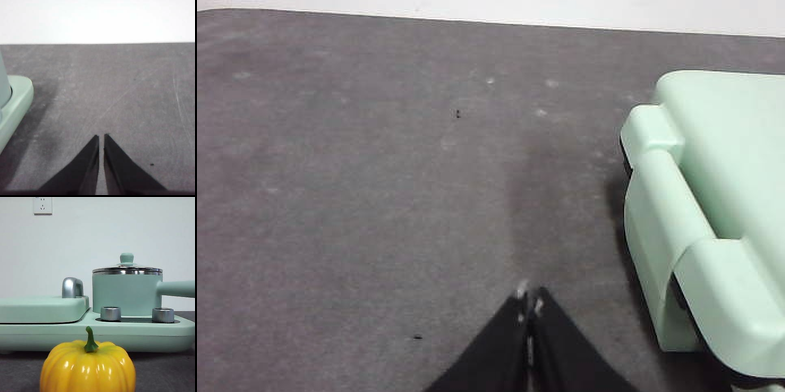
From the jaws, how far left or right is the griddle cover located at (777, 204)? Right by 0.102m
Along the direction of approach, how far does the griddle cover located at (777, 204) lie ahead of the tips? ~0.094m
